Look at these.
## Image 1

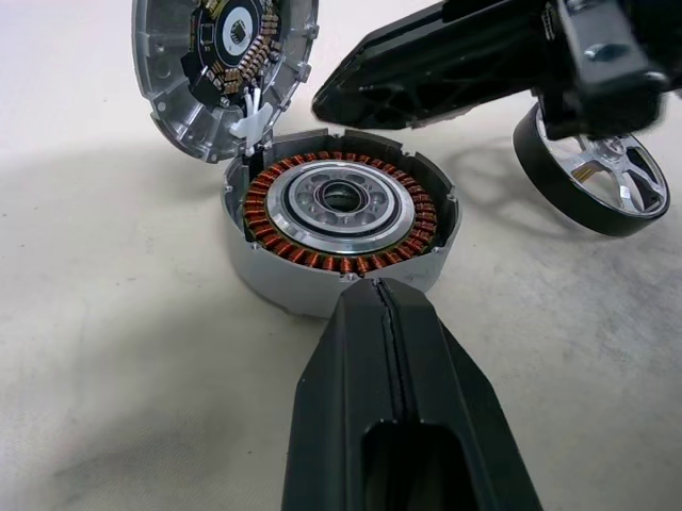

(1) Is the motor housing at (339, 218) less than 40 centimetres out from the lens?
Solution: yes
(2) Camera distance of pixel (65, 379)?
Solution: approximately 12.9 centimetres
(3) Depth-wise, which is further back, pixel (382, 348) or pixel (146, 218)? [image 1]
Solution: pixel (146, 218)
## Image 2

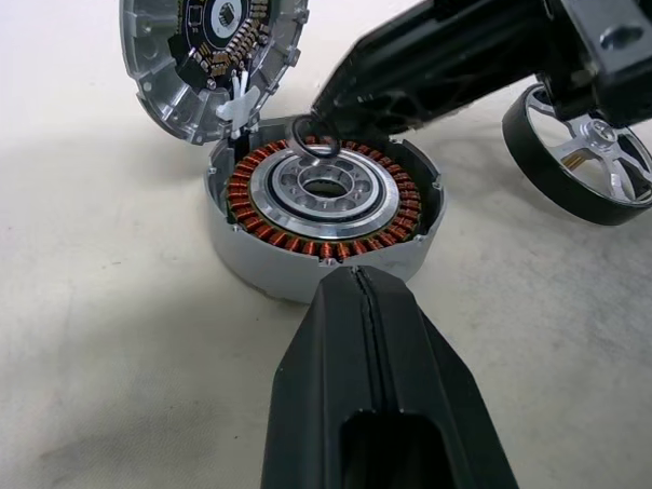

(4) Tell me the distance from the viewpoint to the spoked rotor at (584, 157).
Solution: approximately 20.5 centimetres
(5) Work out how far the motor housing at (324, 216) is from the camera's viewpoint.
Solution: approximately 15.4 centimetres
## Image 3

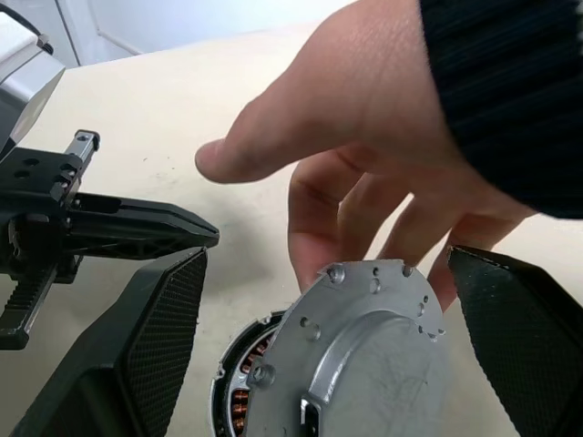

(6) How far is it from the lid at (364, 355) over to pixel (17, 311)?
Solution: approximately 13.0 centimetres
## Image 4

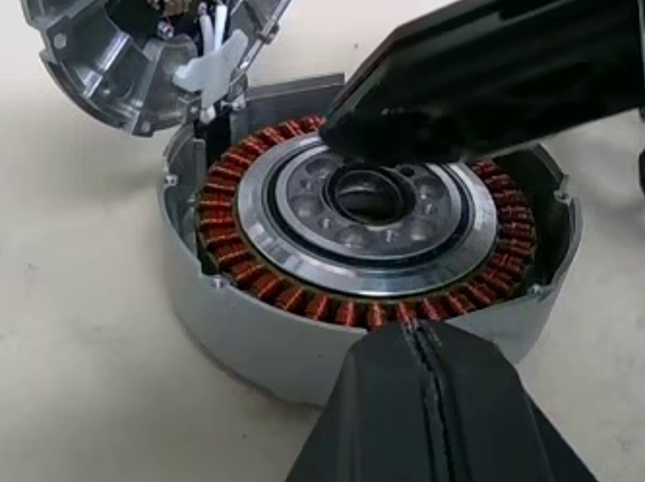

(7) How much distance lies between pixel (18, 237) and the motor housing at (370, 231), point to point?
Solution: approximately 9.0 centimetres
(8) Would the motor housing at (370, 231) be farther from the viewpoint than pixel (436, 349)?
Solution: yes
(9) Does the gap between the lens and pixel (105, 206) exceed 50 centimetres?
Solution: no
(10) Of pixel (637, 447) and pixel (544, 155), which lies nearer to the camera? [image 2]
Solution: pixel (637, 447)
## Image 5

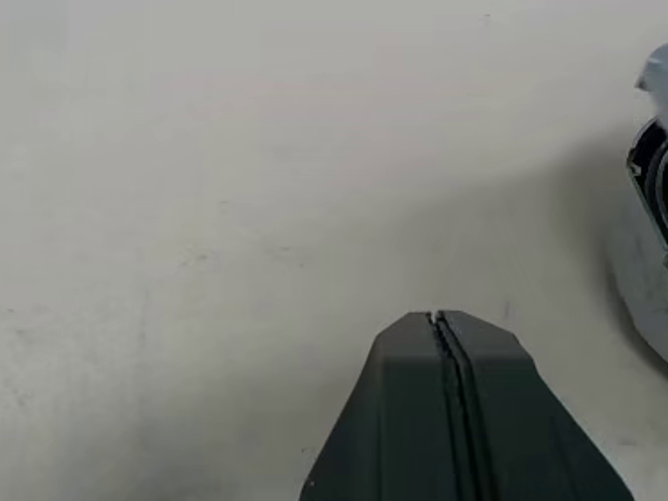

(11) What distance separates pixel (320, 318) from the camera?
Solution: approximately 16.2 centimetres
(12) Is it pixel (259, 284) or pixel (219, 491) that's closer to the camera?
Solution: pixel (219, 491)
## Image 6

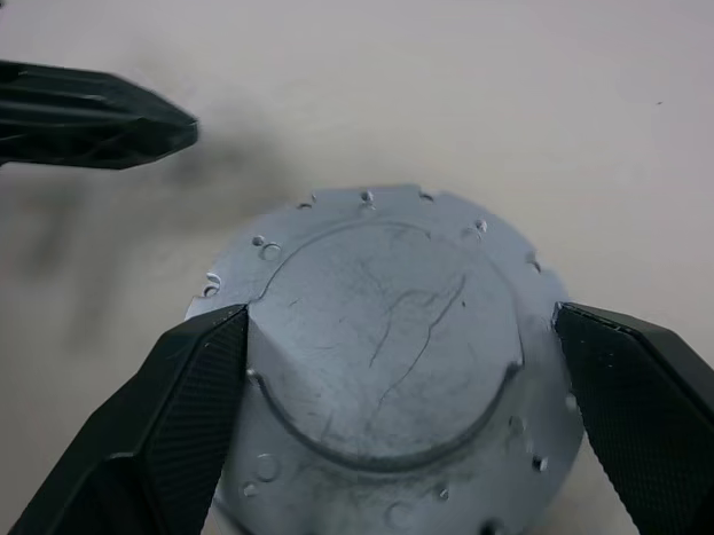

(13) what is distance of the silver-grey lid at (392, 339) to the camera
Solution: approximately 9.3 centimetres
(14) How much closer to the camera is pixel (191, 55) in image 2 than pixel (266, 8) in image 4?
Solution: 4.8 centimetres
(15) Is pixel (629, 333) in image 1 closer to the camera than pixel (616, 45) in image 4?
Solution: no
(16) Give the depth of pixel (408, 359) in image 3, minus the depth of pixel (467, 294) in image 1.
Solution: -6.1 centimetres
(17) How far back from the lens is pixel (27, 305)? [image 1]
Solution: approximately 14.6 centimetres
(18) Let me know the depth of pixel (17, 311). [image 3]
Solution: approximately 13.5 centimetres
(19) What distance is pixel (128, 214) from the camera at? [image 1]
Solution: approximately 18.2 centimetres
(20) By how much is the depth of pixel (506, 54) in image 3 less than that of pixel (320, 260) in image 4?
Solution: 9.5 centimetres
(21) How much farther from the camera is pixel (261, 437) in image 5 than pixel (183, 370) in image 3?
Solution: 5.8 centimetres
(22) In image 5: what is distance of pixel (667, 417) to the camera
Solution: approximately 13.8 centimetres
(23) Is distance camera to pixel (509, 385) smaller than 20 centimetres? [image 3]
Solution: yes
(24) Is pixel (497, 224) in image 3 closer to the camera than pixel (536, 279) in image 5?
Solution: yes
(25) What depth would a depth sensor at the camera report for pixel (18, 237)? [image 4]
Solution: approximately 19.2 centimetres
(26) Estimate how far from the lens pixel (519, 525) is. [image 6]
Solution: approximately 7.7 centimetres
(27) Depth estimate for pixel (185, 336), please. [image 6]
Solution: approximately 7.9 centimetres
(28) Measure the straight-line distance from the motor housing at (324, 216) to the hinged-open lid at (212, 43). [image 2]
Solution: approximately 7.3 centimetres
